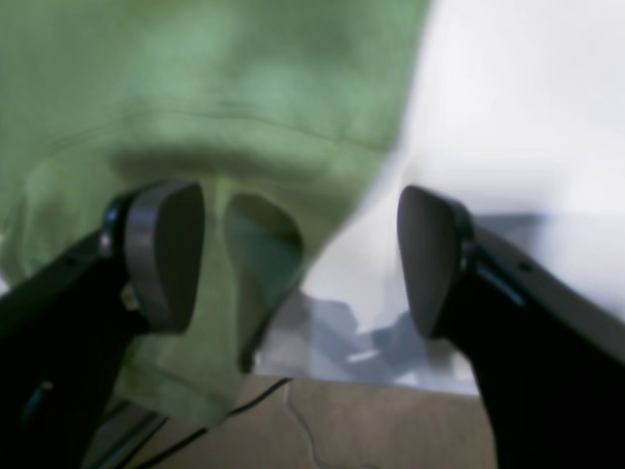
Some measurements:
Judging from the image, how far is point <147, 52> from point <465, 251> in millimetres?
156mm
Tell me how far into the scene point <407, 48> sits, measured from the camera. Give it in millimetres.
121mm
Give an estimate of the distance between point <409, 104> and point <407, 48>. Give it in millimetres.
18mm
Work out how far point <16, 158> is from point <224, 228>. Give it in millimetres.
141mm
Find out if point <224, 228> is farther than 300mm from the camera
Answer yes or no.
no
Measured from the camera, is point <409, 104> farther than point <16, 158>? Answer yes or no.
no
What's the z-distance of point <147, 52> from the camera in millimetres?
155mm
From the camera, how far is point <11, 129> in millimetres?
190mm
